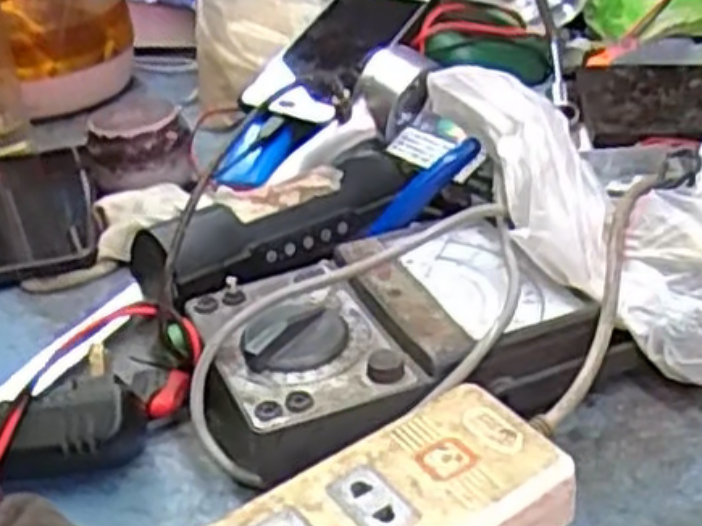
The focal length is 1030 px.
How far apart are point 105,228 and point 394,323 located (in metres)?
0.237

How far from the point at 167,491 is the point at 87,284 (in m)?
0.185

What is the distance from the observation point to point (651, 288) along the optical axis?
0.460 metres

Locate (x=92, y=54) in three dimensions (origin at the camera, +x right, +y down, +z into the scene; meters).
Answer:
(-0.195, -0.159, 0.808)

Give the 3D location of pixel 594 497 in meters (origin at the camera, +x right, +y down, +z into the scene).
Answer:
(0.100, 0.097, 0.415)

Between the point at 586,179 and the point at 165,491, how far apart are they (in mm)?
240

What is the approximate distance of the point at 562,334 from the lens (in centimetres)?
44.6

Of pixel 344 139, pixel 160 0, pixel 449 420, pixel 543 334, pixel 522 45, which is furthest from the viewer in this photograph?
pixel 160 0

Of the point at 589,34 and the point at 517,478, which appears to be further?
the point at 589,34

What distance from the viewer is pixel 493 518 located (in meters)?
0.360

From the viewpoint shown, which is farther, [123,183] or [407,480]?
[123,183]

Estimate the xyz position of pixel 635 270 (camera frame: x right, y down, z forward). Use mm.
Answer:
(131, 3, 465)

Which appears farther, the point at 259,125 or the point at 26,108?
the point at 26,108

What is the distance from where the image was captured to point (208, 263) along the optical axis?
1.728 ft

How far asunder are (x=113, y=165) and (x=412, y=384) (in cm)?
30.4

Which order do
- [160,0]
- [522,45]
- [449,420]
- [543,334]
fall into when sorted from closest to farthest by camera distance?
[449,420]
[543,334]
[522,45]
[160,0]

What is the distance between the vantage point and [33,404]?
1.430 ft

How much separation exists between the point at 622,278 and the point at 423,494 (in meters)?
0.157

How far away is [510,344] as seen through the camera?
17.17 inches

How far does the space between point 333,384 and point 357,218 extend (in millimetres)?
152

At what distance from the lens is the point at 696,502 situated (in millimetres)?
405

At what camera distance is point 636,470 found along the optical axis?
42.6 centimetres

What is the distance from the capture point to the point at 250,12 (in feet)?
2.524
